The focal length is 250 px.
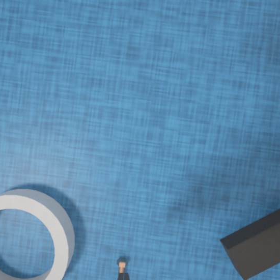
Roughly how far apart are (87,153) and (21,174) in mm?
67

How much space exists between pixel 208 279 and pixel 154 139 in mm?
142

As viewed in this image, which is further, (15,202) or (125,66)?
(125,66)

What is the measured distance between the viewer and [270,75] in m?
0.237

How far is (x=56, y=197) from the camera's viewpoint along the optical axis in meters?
0.232

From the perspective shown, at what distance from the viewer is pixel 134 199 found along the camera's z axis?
0.235 metres

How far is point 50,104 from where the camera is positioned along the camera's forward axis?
0.230 m

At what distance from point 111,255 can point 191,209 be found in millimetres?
88

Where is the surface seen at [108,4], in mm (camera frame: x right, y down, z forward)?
(-30, -127, 230)

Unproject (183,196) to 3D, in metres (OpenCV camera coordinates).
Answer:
(0.041, 0.053, 0.237)

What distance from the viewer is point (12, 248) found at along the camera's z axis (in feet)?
0.762

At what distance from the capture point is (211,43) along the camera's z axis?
234 millimetres

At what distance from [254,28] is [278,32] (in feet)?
0.072

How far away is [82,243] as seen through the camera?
0.234m

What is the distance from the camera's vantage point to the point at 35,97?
0.230 m
